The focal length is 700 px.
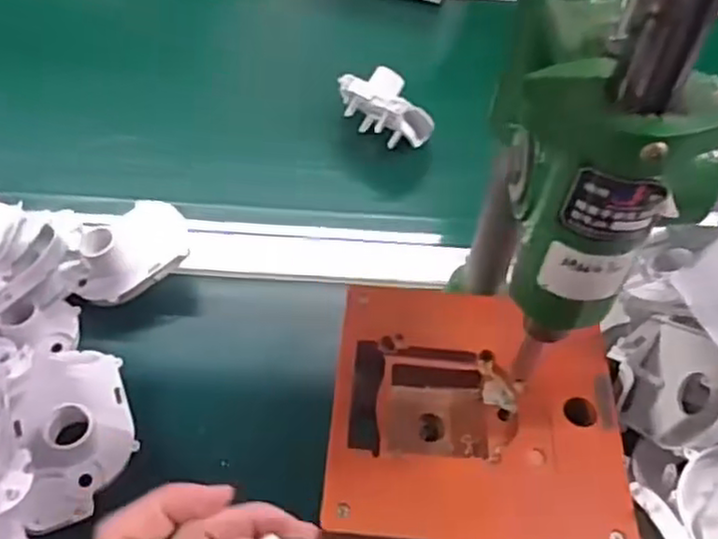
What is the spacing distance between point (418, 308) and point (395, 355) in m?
0.04

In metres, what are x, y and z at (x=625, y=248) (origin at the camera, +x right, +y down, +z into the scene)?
(0.097, -0.008, 0.255)

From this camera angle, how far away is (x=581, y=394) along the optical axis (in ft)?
1.24

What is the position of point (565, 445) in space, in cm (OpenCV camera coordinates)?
(10.6, 9.1, 35.9)

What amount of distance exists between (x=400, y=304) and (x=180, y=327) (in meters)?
0.17

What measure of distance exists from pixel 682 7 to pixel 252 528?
0.22m

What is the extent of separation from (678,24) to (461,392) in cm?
25.0

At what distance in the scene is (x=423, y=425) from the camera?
405 millimetres

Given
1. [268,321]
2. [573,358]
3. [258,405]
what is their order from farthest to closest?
1. [268,321]
2. [258,405]
3. [573,358]

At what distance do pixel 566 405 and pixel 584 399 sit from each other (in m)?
0.01

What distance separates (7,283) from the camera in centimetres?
42.2

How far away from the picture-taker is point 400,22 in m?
0.84

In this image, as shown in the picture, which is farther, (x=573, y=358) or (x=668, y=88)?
(x=573, y=358)

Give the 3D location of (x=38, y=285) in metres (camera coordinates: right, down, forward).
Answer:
(-0.201, 0.010, 0.438)

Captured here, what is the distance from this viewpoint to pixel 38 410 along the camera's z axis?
16.20 inches

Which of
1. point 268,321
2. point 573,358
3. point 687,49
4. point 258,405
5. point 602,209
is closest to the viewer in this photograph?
point 687,49

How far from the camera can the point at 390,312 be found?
1.367 ft

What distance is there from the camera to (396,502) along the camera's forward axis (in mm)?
342

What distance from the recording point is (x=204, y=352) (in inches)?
19.30

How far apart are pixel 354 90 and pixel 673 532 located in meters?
0.41

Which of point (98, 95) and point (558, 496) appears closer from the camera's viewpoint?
point (558, 496)

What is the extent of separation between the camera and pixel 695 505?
346 millimetres

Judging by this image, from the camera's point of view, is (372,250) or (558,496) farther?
(372,250)
